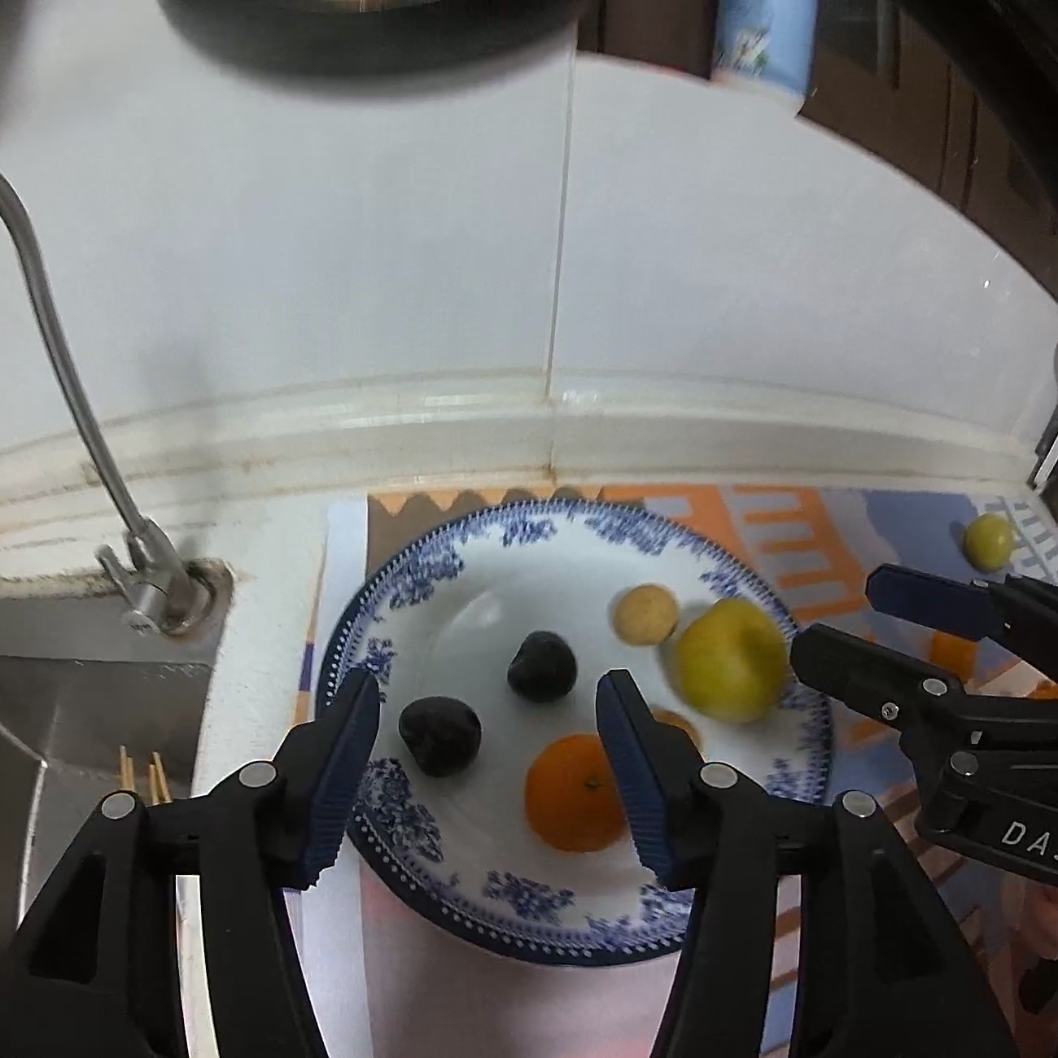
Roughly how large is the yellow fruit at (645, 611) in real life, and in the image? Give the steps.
Real size ≈ 2.6 cm
Opposite edges: (645, 584), (645, 644)
Size in pixels = 644 - 584 = 60 px
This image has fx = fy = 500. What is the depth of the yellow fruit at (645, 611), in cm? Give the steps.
Distance = focal length × real size / size in pixels = 500 × 2.6 / 60 = 21.7 cm
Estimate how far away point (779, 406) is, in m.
0.296
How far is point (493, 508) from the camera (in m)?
0.259
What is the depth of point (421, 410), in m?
0.271
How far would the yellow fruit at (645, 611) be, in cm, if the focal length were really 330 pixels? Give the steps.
Distance = focal length × real size / size in pixels = 330 × 2.6 / 60 = 14.3 cm
